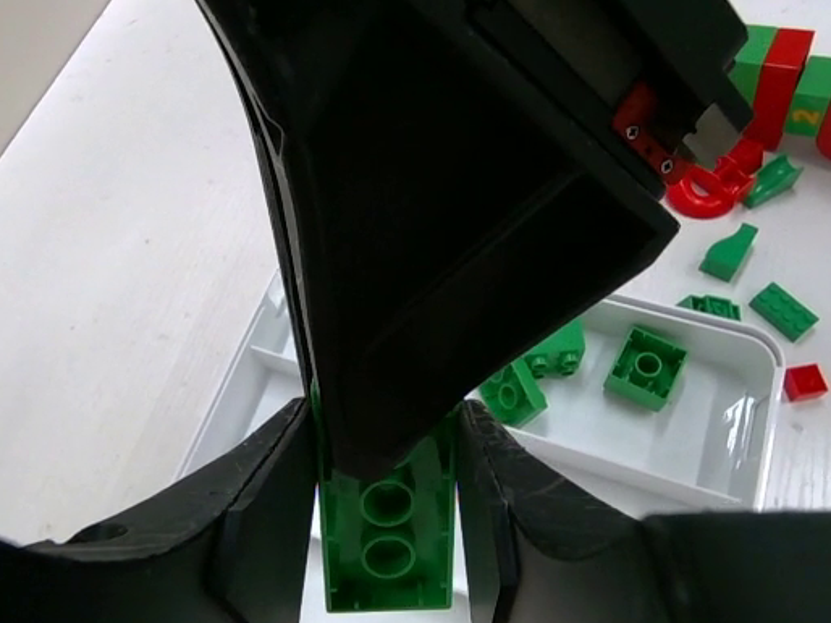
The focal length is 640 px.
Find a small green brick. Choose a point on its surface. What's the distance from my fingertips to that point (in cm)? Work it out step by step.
Where the fingertips would meet: pixel (383, 411), depth ≈ 14.9 cm
Small green brick: pixel (771, 301), depth ≈ 35.2 cm
Forward = object depth − fingertip depth = 35.2 − 14.9 = 20.3 cm
Right of the fingertips ≈ 21.0 cm
Down from the fingertips ≈ -3.9 cm
Total distance = √(forward² + right² + down²) = √(20.3² + 21.0² + (-3.9)²) = 29.5 cm
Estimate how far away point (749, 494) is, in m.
0.29
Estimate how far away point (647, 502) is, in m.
0.32
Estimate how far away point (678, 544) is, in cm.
3.3
